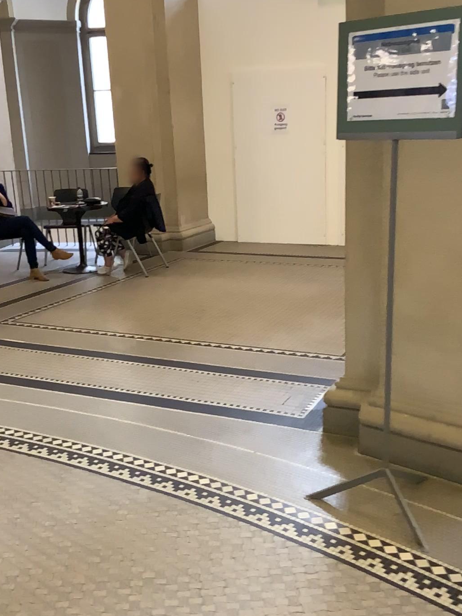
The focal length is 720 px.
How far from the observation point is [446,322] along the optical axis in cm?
298

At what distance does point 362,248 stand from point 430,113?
946mm

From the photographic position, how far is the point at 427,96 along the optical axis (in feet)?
7.80

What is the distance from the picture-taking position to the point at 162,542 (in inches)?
104

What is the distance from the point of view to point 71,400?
13.6ft

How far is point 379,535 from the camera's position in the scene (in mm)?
2631

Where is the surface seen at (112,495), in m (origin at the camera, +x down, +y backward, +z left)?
(0.78, -3.01, 0.50)

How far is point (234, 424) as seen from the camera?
12.1 feet

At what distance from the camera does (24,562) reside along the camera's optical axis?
2568 millimetres

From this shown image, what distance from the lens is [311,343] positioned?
15.7 feet

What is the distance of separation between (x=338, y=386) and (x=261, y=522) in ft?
3.32

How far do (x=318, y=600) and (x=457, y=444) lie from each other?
102 cm

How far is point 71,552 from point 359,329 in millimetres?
1620

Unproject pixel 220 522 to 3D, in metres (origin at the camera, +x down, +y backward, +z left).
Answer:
(0.82, -2.77, 0.04)

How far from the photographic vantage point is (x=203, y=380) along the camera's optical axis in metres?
4.35

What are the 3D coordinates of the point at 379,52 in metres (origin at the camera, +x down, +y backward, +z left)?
(-0.87, -2.44, -0.50)
